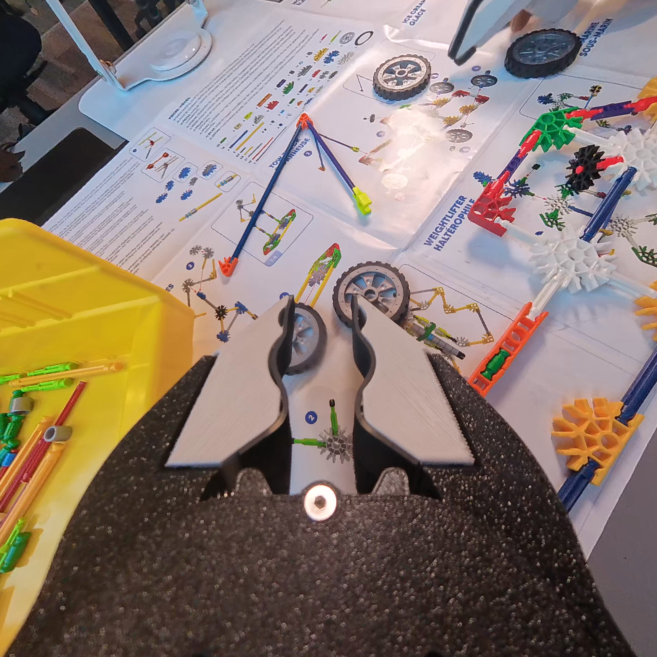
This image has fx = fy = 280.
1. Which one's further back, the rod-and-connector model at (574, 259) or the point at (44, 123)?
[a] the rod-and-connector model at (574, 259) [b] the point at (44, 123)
b
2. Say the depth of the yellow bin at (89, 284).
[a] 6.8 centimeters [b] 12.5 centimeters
b
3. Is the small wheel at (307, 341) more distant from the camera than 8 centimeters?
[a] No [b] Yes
b
